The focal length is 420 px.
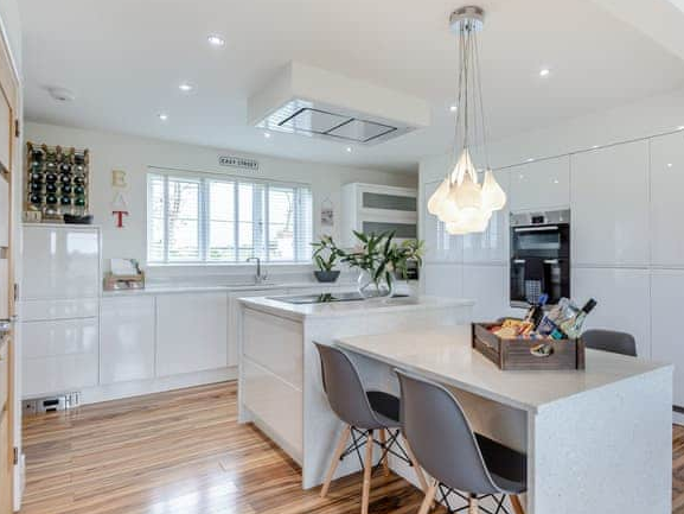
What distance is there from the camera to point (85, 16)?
2.07 metres

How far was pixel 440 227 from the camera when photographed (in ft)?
16.4

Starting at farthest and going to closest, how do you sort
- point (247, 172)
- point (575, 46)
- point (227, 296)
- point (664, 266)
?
point (247, 172) → point (227, 296) → point (664, 266) → point (575, 46)

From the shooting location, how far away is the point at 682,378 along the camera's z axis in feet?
10.2

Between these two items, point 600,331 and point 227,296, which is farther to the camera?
point 227,296

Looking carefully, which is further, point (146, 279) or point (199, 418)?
point (146, 279)

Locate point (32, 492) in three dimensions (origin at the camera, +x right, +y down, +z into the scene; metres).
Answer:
(-1.65, 1.25, 2.17)

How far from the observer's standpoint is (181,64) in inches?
103

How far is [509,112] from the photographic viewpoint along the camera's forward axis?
3.52 meters

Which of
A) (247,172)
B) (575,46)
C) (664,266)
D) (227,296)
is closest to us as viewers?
(575,46)

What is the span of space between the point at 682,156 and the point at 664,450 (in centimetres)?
244

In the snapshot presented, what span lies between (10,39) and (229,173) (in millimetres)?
3039

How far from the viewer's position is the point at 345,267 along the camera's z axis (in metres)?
5.60

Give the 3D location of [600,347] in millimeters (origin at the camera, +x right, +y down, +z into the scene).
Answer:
(1470, 514, 2413)

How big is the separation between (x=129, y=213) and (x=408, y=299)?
3.02 m

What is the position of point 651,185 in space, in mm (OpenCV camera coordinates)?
(2350, -541, 3237)

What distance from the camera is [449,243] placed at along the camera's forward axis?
4.87 m

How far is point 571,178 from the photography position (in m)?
3.72

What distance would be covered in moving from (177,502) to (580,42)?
10.8ft

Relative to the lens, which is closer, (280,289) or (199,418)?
(199,418)

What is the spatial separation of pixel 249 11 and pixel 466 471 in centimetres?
220

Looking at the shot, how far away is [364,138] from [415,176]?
314cm

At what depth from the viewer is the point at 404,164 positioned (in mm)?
5550
